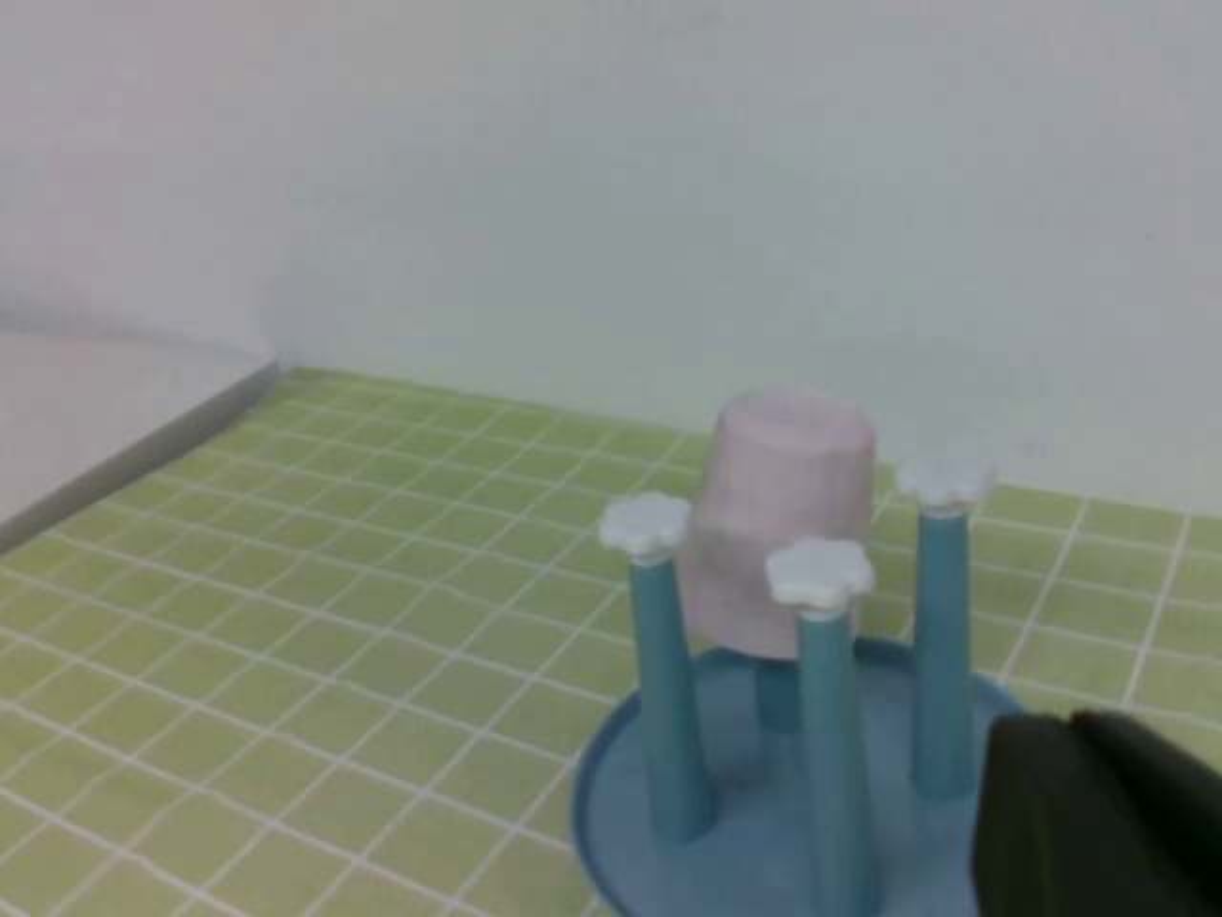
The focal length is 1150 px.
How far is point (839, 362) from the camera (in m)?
0.663
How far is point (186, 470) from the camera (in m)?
0.809
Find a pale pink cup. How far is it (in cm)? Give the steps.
Location: (791, 459)
Endpoints: (741, 650), (819, 394)
Apparent span = √((819 − 741)² + (650 − 394)²) = 268 px
Actual span ≈ 10.2 cm
Distance = focal length × actual span ÷ apparent span = 1150 × 10.2 ÷ 268 = 43.8 cm
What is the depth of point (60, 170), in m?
1.003
